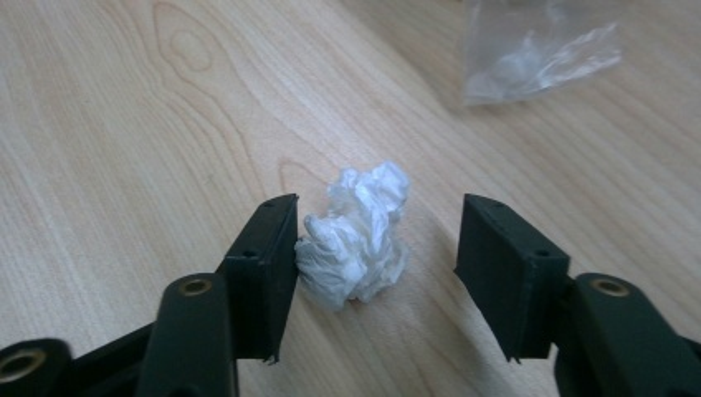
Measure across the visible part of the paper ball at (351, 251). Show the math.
Physical size: about 3.4 cm
Opposite edges: (350, 298), (353, 169)
Size in pixels = sqrt((353 - 350)^2 + (298 - 169)^2) = 129 px
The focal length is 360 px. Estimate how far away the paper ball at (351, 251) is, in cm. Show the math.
Depth = focal length * physical size / size in pixels = 360 * 3.4 / 129 = 9.5 cm
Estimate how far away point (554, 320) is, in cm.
6.9
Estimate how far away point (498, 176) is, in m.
0.129
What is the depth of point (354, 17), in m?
0.154
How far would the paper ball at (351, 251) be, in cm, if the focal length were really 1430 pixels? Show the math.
Depth = focal length * physical size / size in pixels = 1430 * 3.4 / 129 = 37.7 cm
